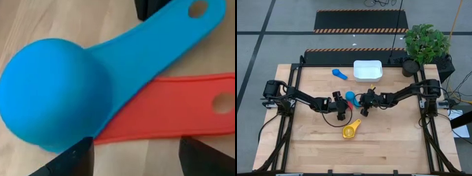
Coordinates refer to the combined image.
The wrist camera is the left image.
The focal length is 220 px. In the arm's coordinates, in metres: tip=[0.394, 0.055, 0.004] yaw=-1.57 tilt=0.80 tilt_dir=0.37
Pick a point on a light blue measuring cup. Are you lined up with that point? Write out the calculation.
Light blue measuring cup: pixel (54, 91)
Where the gripper would land if lowered straight down: (144, 155)
Error right in the picture ≈ -0.035 m
Error up in the picture ≈ 0.027 m
Picture right, in the arm's axes = (cos(yaw), sin(yaw)) = (cos(-1.57), sin(-1.57)) = (0.001, -1.000)
Picture up, in the arm's axes = (-sin(yaw), cos(yaw)) = (1.000, 0.001)
Move = error right × picture right + error up × picture up = -0.035 × (0.001, -1.000) + 0.027 × (1.000, 0.001) = (0.027, 0.035) m
Target = tip + move = (0.394, 0.055) + (0.027, 0.035) = (0.421, 0.090) m
Distance to move = √(0.027² + 0.035²) = 0.044 m
Lined up (within 0.02 m)? 0.044 ≥ 0.02, so no
